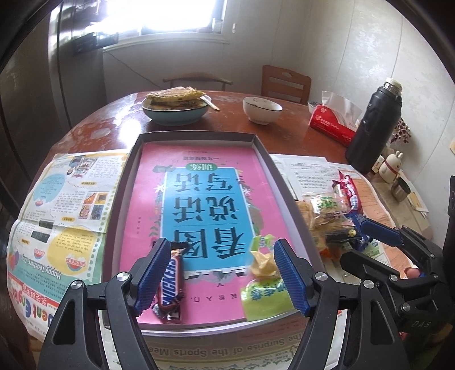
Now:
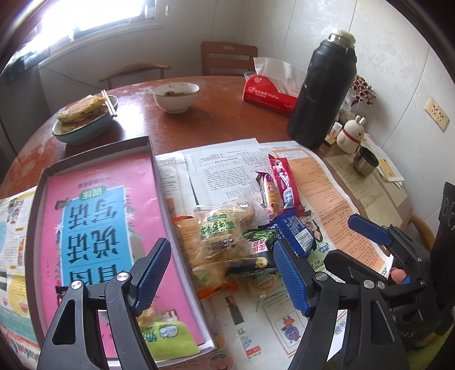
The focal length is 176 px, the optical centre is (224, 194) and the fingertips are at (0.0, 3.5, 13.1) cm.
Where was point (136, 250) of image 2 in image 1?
[255, 218]
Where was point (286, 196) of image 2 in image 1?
[352, 201]
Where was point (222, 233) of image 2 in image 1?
[331, 208]
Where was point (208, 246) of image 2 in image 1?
[323, 215]
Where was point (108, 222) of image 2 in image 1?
[224, 192]
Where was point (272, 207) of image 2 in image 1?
[346, 205]
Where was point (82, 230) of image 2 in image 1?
[193, 194]
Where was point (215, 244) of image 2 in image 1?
[328, 214]
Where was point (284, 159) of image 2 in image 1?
[348, 176]
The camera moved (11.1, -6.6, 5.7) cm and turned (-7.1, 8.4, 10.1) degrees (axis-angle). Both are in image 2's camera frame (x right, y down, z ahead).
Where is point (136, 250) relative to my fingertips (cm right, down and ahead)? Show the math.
In image 1: (255, 218)
Lens distortion: too large to triangulate
Estimated depth ≈ 17.9 cm
Right of the camera ≈ -10.3 cm
Down from the camera ≈ 6.5 cm
From the fingertips = (right, down, depth) − fingertips = (-10.3, 6.5, 17.9) − (0.0, 3.5, 13.1) = (-10.3, 3.0, 4.8) cm
Between the fingers? no
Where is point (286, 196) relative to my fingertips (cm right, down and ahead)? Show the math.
In image 1: (352, 201)
Lens distortion: too large to triangulate
Estimated depth ≈ 24.8 cm
Right of the camera ≈ 9.2 cm
Down from the camera ≈ 0.2 cm
From the fingertips = (right, down, depth) − fingertips = (9.2, 0.2, 24.8) − (0.0, 3.5, 13.1) = (9.2, -3.3, 11.7) cm
Between the fingers? no
